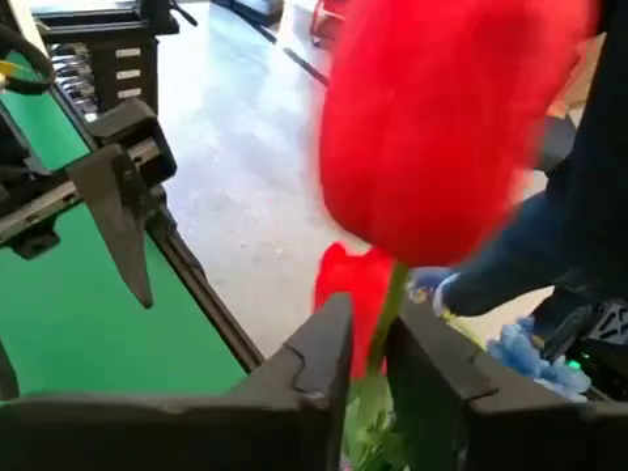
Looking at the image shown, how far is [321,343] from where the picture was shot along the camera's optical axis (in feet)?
0.251

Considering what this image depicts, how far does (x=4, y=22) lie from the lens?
2.200 ft

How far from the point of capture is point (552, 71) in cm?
6.1

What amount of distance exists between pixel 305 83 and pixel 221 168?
1029mm

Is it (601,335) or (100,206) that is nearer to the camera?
(100,206)

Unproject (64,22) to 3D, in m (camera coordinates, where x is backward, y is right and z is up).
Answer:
(-0.752, -0.442, 0.377)

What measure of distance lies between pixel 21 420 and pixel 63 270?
1.619 ft

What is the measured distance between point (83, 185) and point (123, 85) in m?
0.753

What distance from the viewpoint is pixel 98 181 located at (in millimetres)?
215

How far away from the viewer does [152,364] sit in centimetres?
41.8

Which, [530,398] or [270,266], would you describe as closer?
[530,398]

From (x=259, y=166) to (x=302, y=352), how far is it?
6.298 ft

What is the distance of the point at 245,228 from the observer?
166.4 cm

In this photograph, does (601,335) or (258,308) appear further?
(258,308)

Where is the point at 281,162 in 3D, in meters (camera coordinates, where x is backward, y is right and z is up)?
(-2.005, -0.151, 0.341)

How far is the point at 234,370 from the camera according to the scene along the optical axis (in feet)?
1.424

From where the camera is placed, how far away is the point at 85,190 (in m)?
0.215

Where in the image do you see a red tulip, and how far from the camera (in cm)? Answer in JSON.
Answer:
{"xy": [445, 119], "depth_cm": 6.4}
